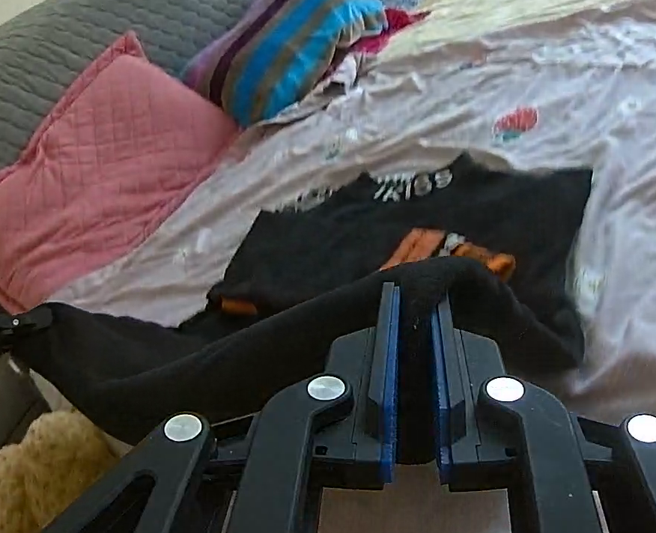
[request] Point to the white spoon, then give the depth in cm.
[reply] Not visible.
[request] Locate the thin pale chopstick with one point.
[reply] No thin pale chopstick visible.
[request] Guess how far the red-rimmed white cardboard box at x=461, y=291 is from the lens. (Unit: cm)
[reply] Not in the image.
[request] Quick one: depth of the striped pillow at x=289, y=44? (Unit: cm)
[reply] 100.5 cm.
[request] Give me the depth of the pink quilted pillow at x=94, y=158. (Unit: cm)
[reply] 89.0 cm.
